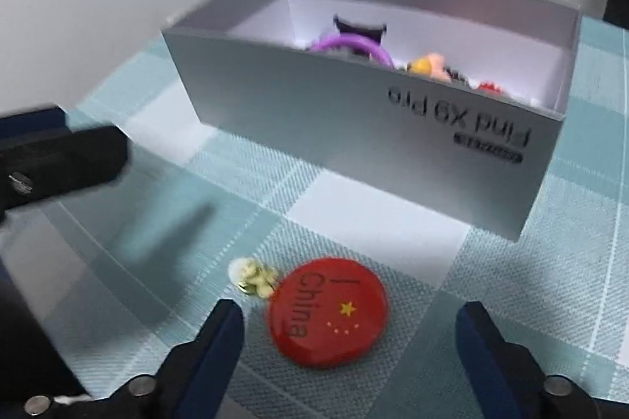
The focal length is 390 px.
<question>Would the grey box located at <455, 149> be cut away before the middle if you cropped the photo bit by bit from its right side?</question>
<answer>yes</answer>
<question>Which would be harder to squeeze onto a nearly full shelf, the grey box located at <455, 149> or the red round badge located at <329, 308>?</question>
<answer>the grey box</answer>
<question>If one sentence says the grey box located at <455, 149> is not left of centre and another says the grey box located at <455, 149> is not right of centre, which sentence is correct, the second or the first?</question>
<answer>the first</answer>
